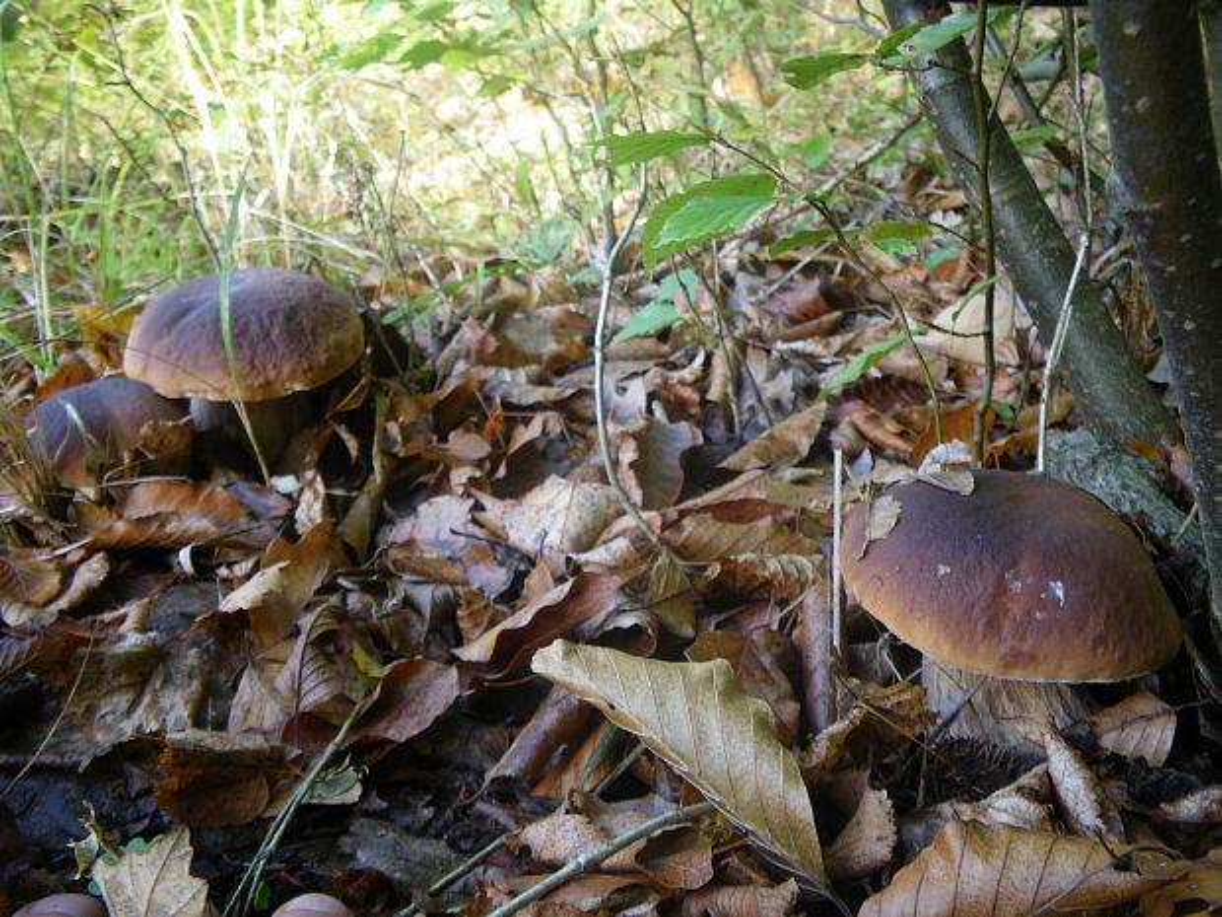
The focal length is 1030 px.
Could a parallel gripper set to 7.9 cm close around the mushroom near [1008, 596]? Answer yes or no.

No.

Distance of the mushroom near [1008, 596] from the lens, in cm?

28.8 cm.

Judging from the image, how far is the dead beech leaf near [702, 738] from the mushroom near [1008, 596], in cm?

9.4 cm.

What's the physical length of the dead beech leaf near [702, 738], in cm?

10.0 cm.

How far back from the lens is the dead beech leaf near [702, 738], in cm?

29.1 cm.

